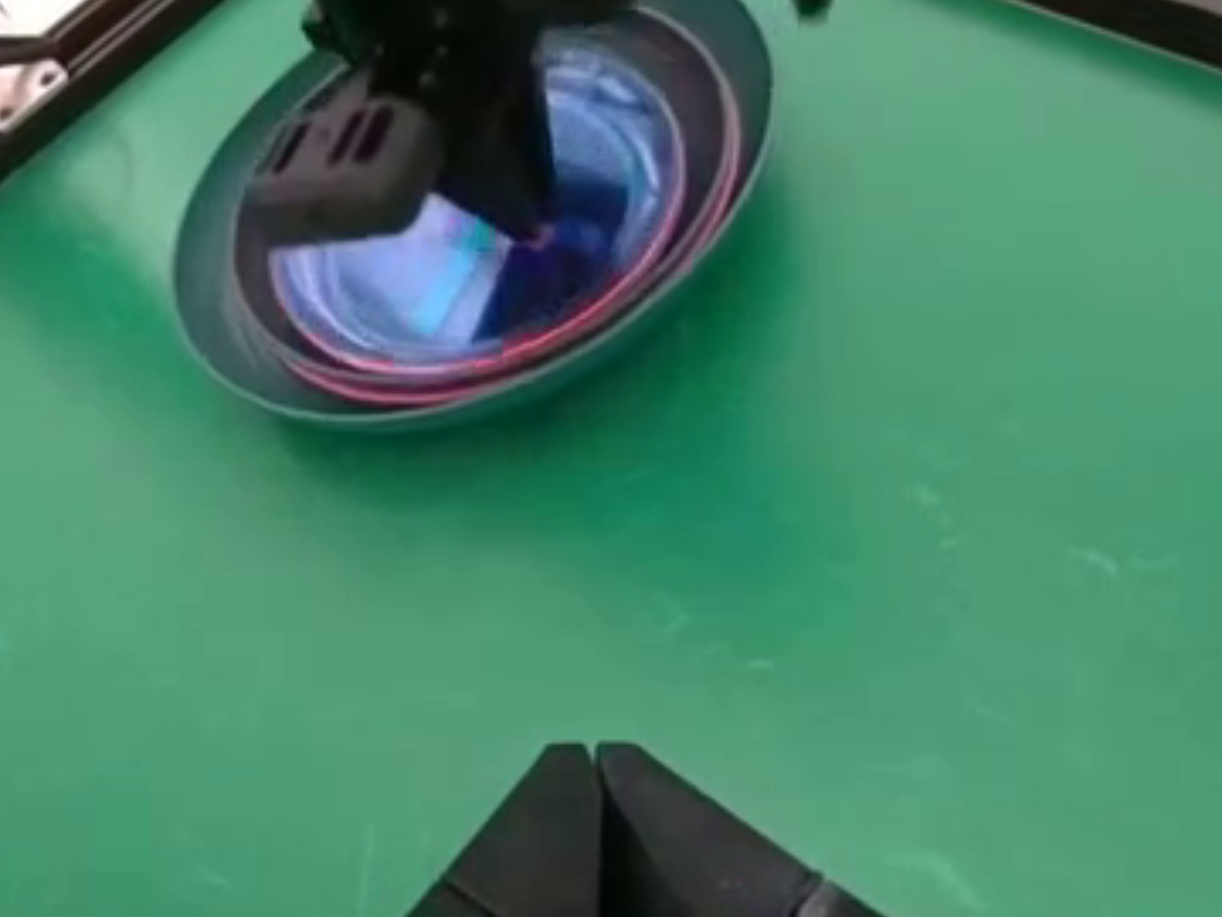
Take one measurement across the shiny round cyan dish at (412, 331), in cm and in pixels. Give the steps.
Real size ≈ 23.2 cm
Edges: (177, 288), (763, 151)
Apparent size = √((763 − 177)² + (288 − 151)²) = 602 px
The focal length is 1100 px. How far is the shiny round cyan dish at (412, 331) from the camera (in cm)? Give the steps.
Depth = focal length × real size ÷ apparent size = 1100 × 23.2 ÷ 602 = 42.4 cm
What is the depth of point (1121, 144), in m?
0.372
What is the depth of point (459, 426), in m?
0.413
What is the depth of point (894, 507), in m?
0.337
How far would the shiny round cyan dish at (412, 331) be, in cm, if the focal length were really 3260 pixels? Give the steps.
Depth = focal length × real size ÷ apparent size = 3260 × 23.2 ÷ 602 = 125.6 cm
